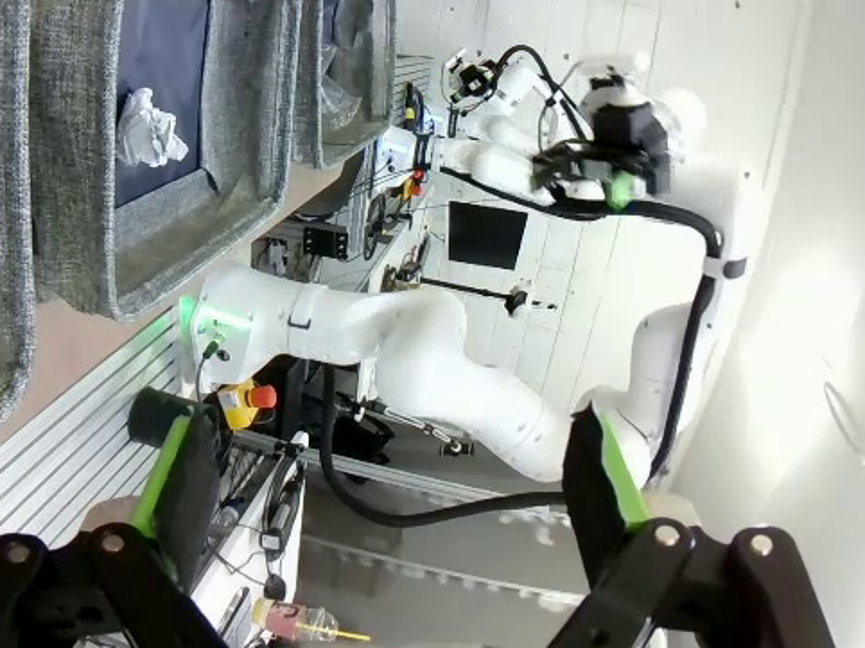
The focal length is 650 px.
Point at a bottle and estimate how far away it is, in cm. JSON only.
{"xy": [246, 399], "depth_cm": 105.7}
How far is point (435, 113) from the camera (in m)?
2.350
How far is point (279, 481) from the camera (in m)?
1.208
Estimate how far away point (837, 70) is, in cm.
240.2
